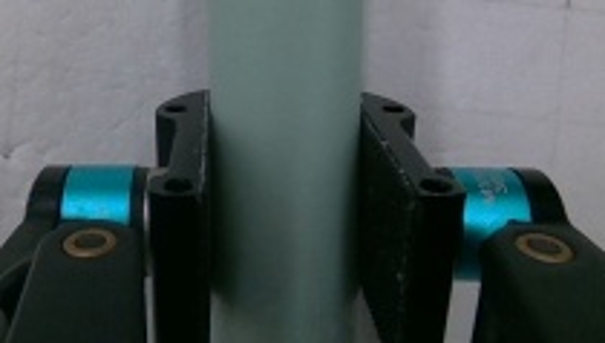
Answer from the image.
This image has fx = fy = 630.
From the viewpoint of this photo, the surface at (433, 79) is 11 centimeters away.
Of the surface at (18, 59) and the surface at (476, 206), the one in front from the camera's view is the surface at (476, 206).
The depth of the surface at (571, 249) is 7 centimeters.
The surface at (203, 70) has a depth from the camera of 11 centimeters.
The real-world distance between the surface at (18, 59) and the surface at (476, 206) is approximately 8 centimeters.
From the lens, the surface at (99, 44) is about 11 centimeters away.
